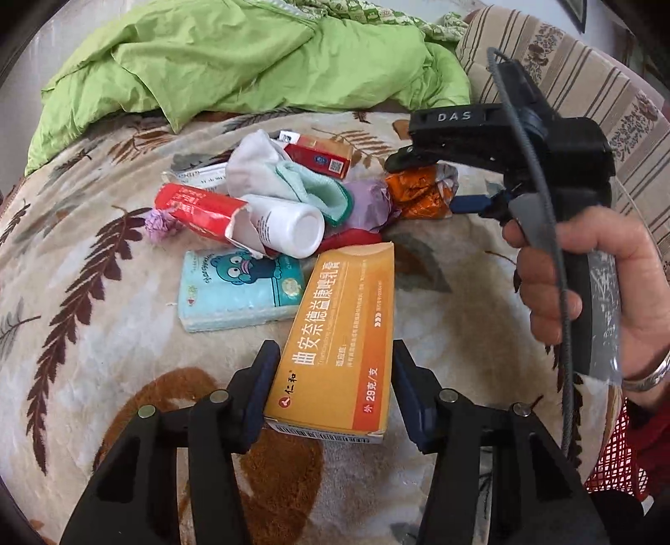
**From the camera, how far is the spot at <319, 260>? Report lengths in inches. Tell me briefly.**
Measured from the camera, the spot at <319, 260> is 5.7 inches away.

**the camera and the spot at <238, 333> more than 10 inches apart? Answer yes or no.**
no

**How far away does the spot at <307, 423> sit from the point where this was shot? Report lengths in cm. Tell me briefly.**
The spot at <307, 423> has a depth from the camera of 7.9 centimetres.

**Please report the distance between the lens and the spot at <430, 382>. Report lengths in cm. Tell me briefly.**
Looking through the camera, the spot at <430, 382> is about 8.2 centimetres away.

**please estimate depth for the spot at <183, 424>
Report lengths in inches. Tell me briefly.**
The camera sees the spot at <183, 424> at a depth of 2.5 inches.

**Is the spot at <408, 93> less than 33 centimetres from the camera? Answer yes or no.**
no

